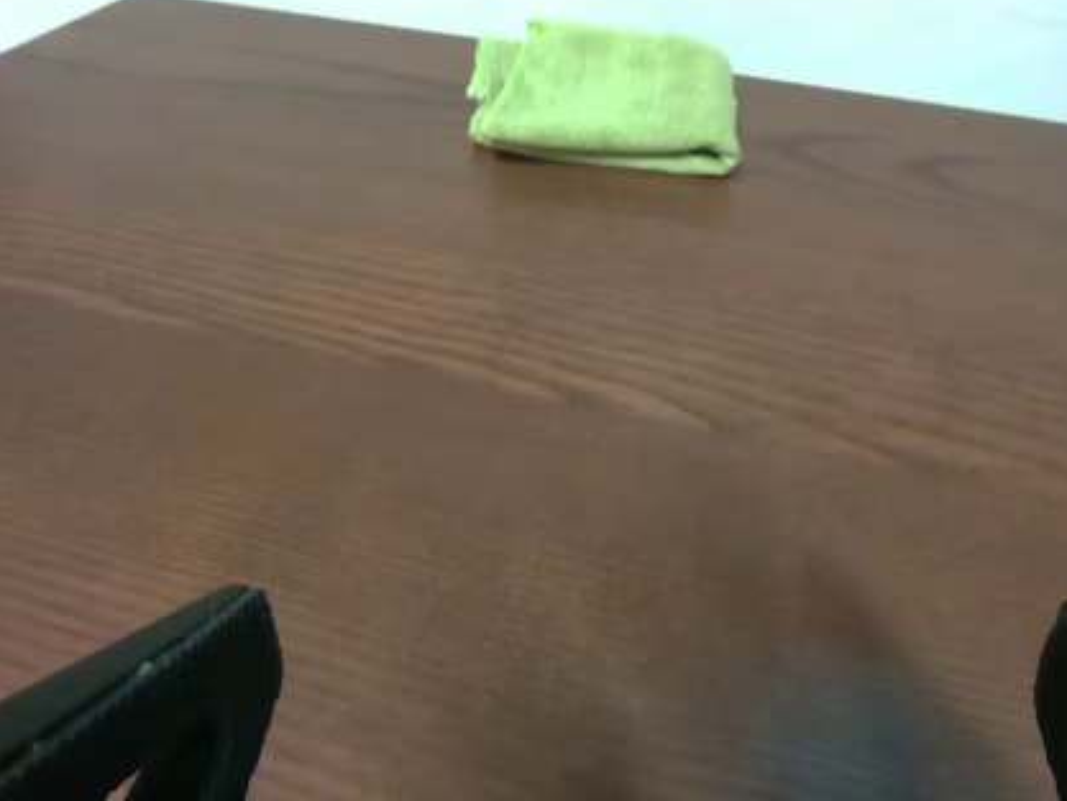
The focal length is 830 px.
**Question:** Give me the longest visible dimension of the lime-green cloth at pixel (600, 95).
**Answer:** 15.6cm.

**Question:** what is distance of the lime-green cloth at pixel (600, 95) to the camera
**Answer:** 47.3cm.

